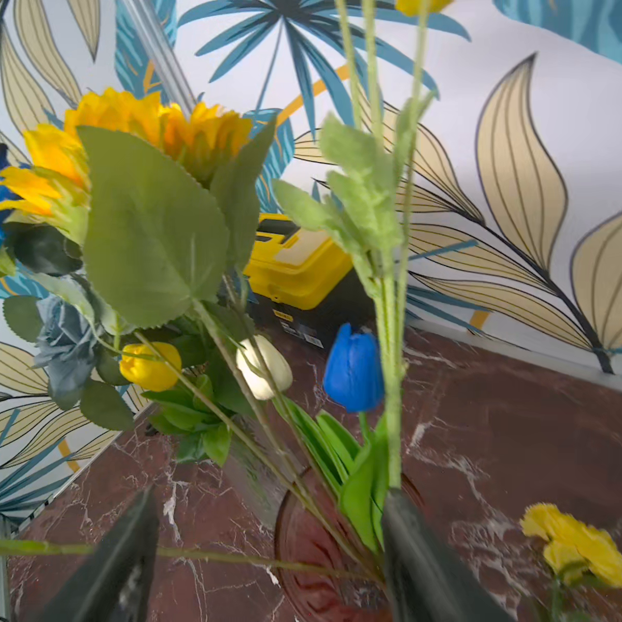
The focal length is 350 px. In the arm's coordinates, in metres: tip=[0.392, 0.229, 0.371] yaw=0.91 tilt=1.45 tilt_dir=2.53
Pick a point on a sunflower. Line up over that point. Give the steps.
Sunflower: at (201, 141)
Spot straight below the gripper: below the picture
Gap right in the picture ≈ -0.012 m
Gap up in the picture ≈ 0.140 m
Picture right, in the arm's axes = (cos(yaw), sin(yaw)) = (cos(0.91), sin(0.91)) = (0.614, 0.790)
Picture up, in the arm's axes = (-sin(yaw), cos(yaw)) = (-0.790, 0.614)
Move = gap right × picture right + gap up × picture up = -0.012 × (0.614, 0.790) + 0.140 × (-0.790, 0.614) = (-0.118, 0.076) m
Goal = tip + move = (0.392, 0.229) + (-0.118, 0.076) = (0.274, 0.305) m
Distance to move = √((-0.118)² + 0.076²) = 0.140 m
Lined up to begin with (within 0.02 m)? 0.140 ≥ 0.02, so no
